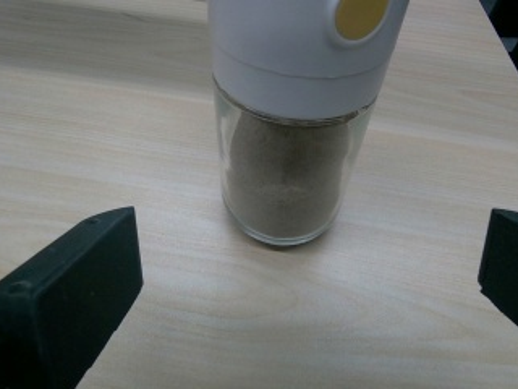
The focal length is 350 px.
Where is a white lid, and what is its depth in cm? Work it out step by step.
Pixel: (298, 72)
Edges: (214, 59), (387, 59)
Size in the image = 387 - 214 = 173 px
Real size: about 5.1 cm
Distance = focal length * real size / size in the image = 350 * 5.1 / 173 = 10.3 cm
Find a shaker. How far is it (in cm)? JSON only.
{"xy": [301, 51], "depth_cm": 8.9}
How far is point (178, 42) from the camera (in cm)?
28.9
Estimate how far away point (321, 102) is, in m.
0.102
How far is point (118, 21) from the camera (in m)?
0.307
